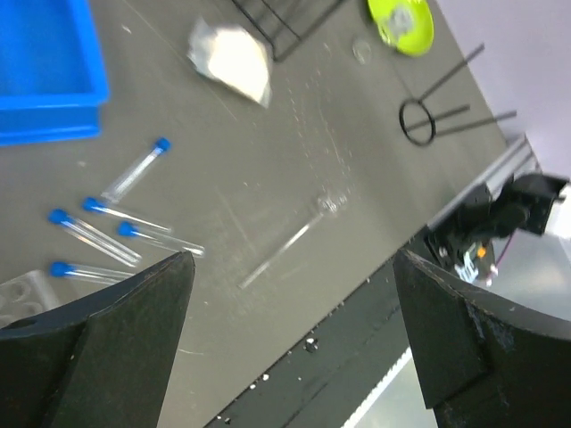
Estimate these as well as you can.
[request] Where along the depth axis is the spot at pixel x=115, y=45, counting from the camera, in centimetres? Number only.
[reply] 36.6
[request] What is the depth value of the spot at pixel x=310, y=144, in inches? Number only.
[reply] 18.4
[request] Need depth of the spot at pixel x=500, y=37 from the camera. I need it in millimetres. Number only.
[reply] 679
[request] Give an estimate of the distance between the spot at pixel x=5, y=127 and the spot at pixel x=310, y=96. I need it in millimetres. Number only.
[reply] 340
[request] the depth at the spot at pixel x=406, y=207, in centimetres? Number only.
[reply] 53.7
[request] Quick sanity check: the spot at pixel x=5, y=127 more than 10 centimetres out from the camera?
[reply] yes
